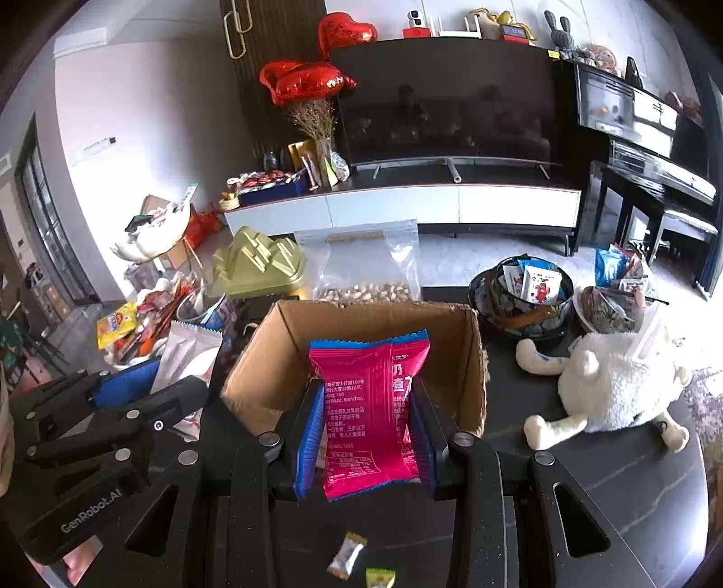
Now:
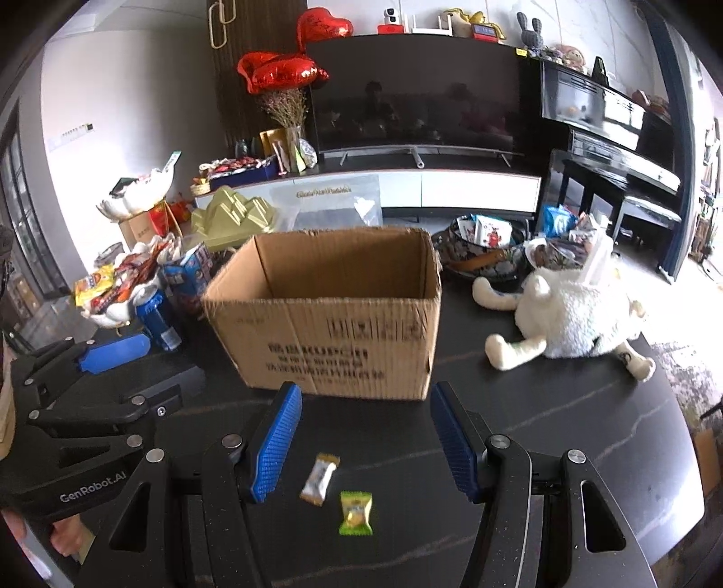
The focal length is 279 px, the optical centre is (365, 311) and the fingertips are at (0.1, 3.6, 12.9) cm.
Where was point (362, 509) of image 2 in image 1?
[385, 586]
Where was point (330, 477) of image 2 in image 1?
[356, 556]
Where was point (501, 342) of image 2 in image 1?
[541, 424]
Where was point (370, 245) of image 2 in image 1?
[408, 321]
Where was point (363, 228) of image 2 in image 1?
[400, 300]
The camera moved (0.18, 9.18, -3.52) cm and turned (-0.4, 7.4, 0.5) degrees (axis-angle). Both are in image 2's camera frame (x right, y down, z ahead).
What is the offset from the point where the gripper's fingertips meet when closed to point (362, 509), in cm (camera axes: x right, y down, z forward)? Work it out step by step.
Match in image 1: (385, 586)
Lens distortion: too large to triangulate
Depth: about 21.9 cm
Right of the camera: about -0.3 cm
Down from the camera: about 19.0 cm
Offset = (right, down, depth) - fingertips = (-0.3, 19.0, 21.9) - (0.1, 3.6, 12.9) = (-0.4, 15.4, 9.0) cm
Between the fingers? no
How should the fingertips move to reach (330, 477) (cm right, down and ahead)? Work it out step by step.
Match in image 1: (356, 556)
Lens distortion: too large to triangulate
Depth: about 25.5 cm
Right of the camera: about -3.8 cm
Down from the camera: about 17.5 cm
Offset = (right, down, depth) - fingertips = (-3.8, 17.5, 25.5) - (0.1, 3.6, 12.9) = (-3.9, 13.9, 12.6) cm
Between the fingers? no
